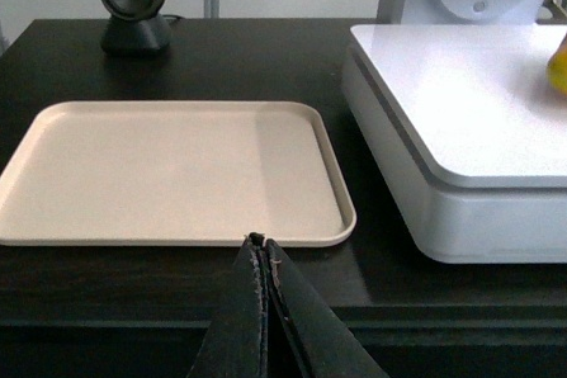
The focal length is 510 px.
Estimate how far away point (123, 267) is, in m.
0.379
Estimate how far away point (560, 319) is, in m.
0.342
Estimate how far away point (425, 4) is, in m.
0.623
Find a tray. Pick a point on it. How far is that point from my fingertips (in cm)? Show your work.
Where the fingertips would meet: at (258, 255), depth ≈ 10.0 cm
Tray: at (100, 173), depth ≈ 47.6 cm
Forward = object depth - fingertip depth = 47.6 - 10.0 = 37.6 cm
Right of the fingertips ≈ -11.4 cm
Down from the fingertips ≈ 0.8 cm
Total distance = √(forward² + right² + down²) = √(37.6² + (-11.4)² + 0.8²) = 39.3 cm
